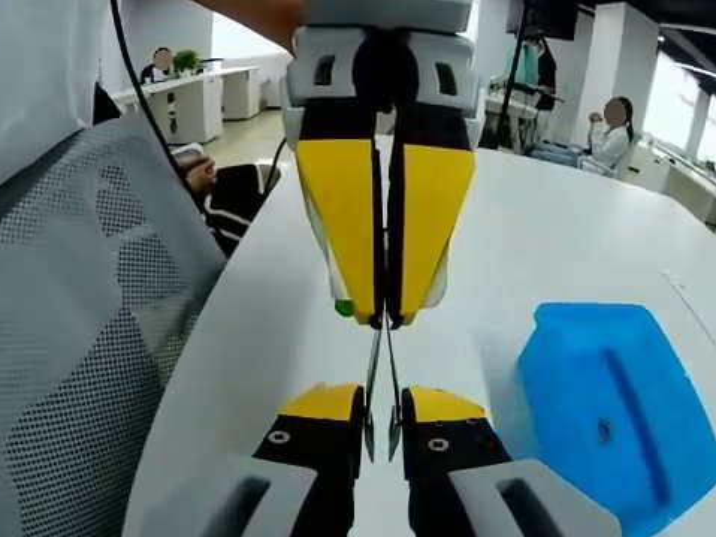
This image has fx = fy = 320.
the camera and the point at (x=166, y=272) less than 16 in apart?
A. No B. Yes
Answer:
B
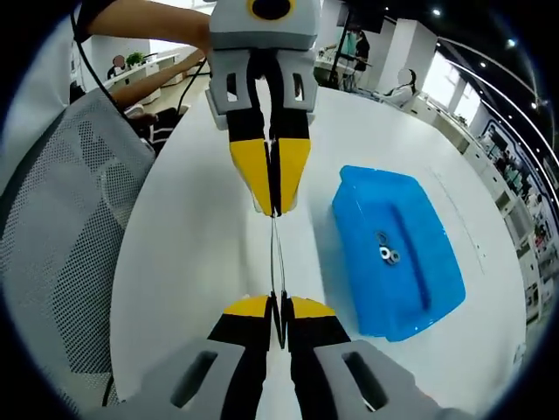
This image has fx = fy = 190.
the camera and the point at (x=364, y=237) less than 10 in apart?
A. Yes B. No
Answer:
A
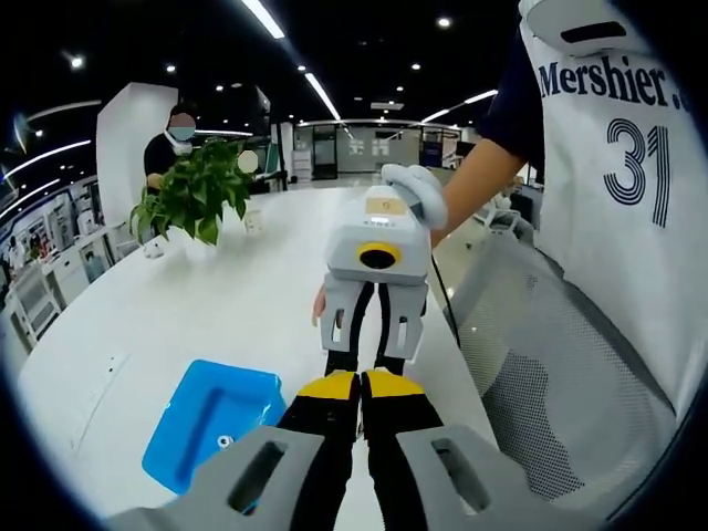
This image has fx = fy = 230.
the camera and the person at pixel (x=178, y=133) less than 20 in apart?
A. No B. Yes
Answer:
A
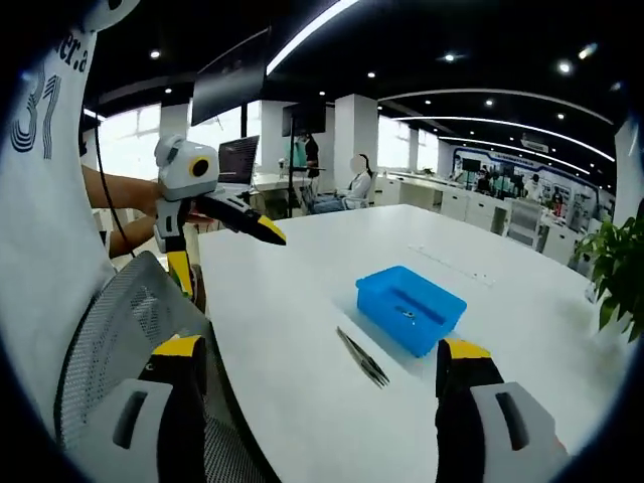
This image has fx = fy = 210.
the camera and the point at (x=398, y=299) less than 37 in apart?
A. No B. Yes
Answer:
B
